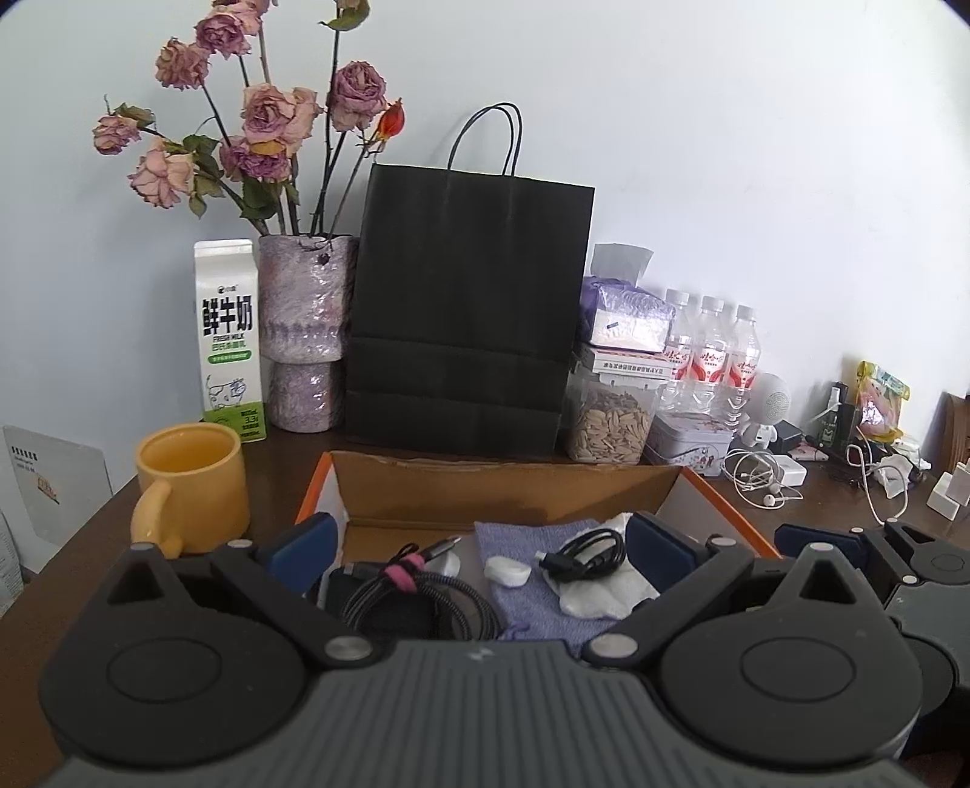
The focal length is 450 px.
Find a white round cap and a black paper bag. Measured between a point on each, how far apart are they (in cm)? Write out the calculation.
White round cap: pixel (508, 571), depth ~ 25.7 cm
Black paper bag: pixel (467, 316), depth ~ 49.8 cm
Gap across the image ~ 20.1 cm
Depth gap = 49.8 - 25.7 = 24.1 cm
Straight-line distance = sqrt(gap across the image**2 + depth gap**2) = sqrt(20.1**2 + 24.1**2) = 31.4 cm
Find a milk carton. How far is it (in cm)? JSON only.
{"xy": [229, 340], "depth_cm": 43.6}
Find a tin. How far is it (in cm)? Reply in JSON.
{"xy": [692, 443], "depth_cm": 52.9}
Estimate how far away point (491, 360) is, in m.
0.512
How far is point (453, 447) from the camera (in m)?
0.541
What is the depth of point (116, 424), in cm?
63.5
